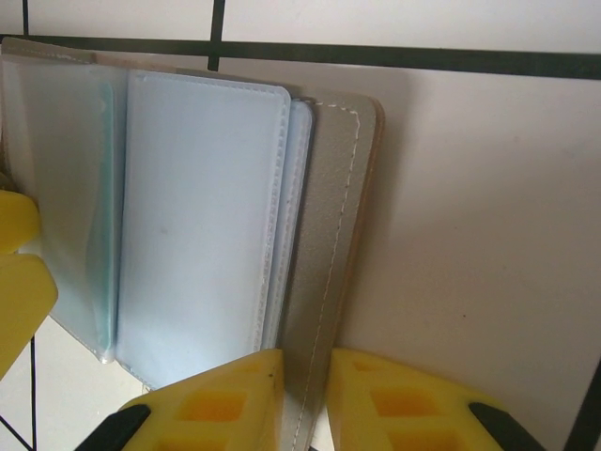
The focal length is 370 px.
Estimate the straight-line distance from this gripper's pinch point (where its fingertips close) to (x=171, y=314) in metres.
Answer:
0.042

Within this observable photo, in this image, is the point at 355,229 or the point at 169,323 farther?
the point at 169,323

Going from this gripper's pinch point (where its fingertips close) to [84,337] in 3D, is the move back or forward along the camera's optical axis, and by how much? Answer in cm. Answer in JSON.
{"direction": "forward", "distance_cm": 3.6}

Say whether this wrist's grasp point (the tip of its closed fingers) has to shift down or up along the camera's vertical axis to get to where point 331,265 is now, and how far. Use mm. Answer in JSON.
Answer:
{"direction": "up", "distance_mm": 27}

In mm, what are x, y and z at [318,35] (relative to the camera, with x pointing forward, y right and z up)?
(82, 4, 43)

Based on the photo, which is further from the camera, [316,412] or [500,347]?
[316,412]

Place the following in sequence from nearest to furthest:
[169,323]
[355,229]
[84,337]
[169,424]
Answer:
[169,424] < [355,229] < [169,323] < [84,337]

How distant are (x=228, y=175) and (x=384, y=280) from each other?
0.142 feet

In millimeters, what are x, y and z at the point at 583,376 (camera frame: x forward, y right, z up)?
(66, 51, -26)

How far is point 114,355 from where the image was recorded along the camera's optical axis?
0.126 metres

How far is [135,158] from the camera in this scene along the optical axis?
10.4cm

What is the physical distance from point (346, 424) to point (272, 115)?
6.4 cm

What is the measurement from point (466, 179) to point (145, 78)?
0.084m

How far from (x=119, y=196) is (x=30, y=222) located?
0.186ft

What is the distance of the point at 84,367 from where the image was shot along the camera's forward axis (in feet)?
0.508

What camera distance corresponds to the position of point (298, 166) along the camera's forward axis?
7.9 centimetres

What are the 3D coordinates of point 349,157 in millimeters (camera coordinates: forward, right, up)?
(76, 10, 15)

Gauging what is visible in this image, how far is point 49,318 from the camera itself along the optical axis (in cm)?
16.5

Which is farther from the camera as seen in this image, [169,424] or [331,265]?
[331,265]

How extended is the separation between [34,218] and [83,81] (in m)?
0.061

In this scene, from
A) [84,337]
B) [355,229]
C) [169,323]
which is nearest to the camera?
[355,229]

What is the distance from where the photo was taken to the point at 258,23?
0.090 metres

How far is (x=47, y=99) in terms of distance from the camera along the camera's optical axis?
0.399ft

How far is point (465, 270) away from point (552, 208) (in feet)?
0.062

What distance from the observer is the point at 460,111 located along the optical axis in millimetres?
70

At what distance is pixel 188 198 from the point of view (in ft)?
0.313

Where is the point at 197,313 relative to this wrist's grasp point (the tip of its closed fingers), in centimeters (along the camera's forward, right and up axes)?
(0.7, -3.0, 1.2)
